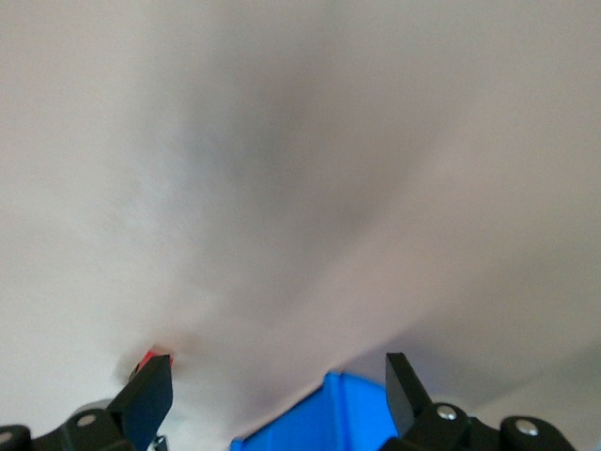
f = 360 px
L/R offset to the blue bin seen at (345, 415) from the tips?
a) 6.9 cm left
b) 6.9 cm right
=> b)
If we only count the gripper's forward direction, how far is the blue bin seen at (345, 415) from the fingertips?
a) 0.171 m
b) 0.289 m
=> b)
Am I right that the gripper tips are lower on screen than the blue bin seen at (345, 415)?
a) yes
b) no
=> b)
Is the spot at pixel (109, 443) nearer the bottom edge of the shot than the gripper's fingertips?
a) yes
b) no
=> a)
